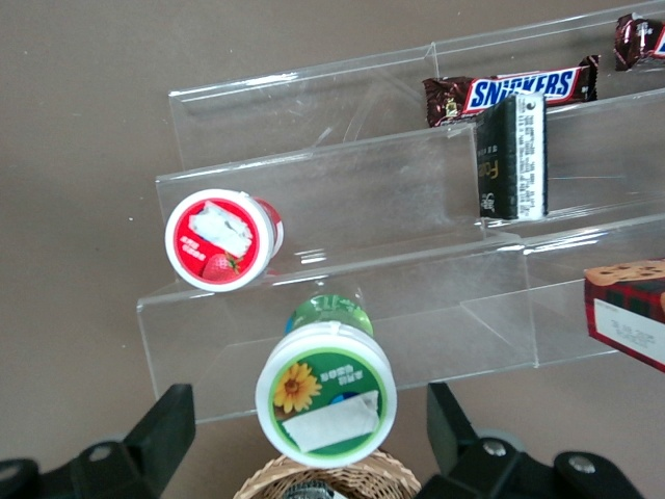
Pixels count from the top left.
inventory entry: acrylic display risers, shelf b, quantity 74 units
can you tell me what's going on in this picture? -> a robot gripper's camera looks down at a clear tiered display rack holding candy bars, small boxes and round white-lidded containers, with a wicker basket at the bottom edge.
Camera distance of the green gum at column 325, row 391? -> 0.15 m
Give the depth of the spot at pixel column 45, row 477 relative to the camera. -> 0.10 m
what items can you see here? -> a clear tiered rack, a snickers bar and part of another wrapped bar, a dark box, a red box with cookies on it, two white-lidded containers, a wicker basket and black gripper fingers.
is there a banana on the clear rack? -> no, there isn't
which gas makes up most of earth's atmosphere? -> nitrogen
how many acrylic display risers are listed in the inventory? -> 74 units
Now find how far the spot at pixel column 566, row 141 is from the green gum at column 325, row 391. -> 0.33 m
